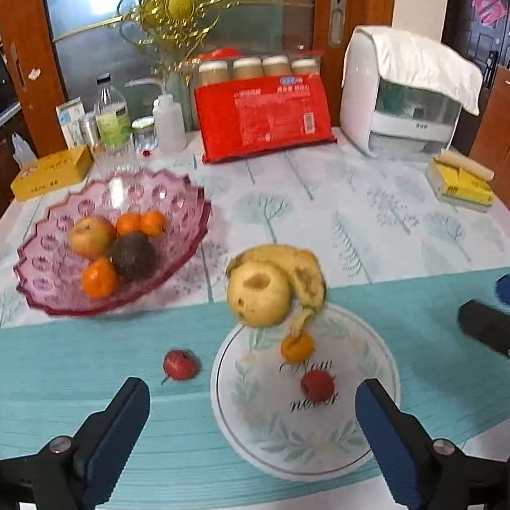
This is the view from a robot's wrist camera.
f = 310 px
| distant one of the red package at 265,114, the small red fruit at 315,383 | the red package |
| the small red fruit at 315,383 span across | 3.3cm |
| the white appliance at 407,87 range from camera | 43.7cm |
